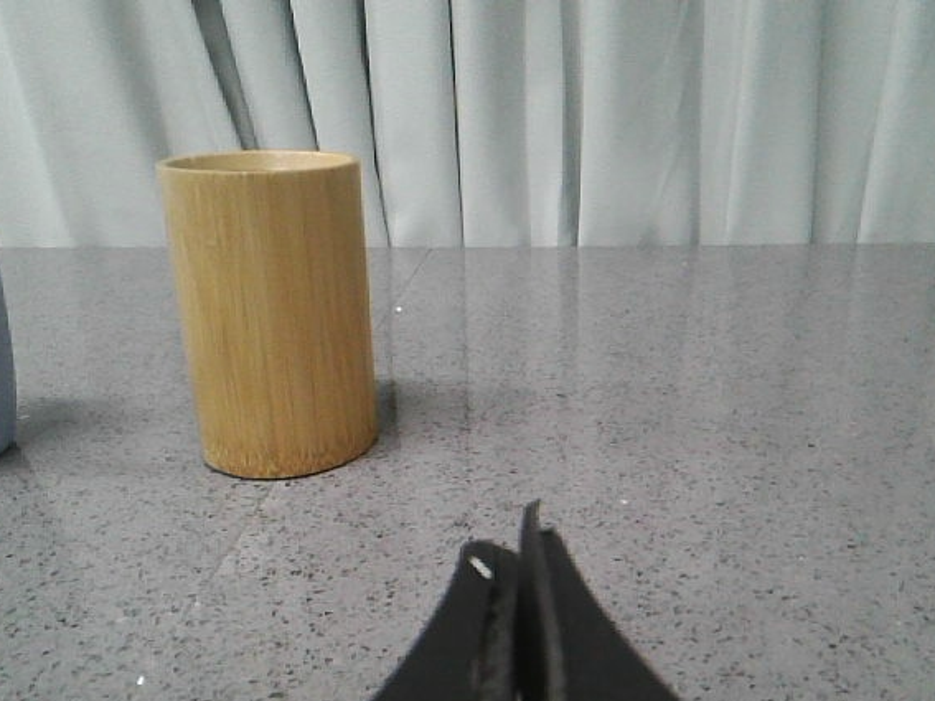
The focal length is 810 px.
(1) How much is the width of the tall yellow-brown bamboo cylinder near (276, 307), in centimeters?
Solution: 7.8 cm.
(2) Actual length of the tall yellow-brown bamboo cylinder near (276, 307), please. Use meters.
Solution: 0.151 m.
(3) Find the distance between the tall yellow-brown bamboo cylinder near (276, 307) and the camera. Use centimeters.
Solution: 32.4 cm.
